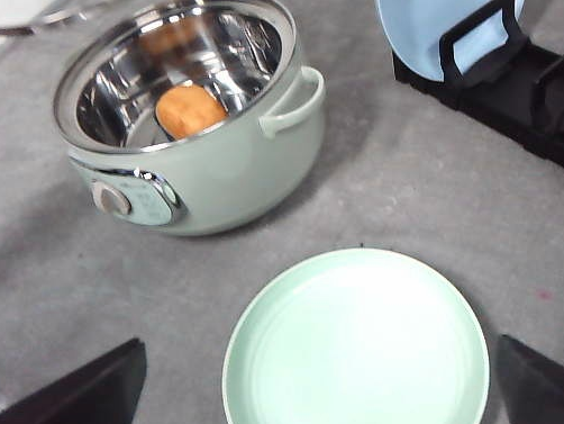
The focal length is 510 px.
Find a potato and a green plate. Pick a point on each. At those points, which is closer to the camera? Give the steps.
Potato: at (190, 110), depth: about 48.8 cm
Green plate: at (356, 373), depth: about 39.5 cm
Comparison: 39.5 < 48.8
Answer: green plate
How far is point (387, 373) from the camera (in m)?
0.391
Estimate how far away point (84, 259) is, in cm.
53.5
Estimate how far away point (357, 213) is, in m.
0.496
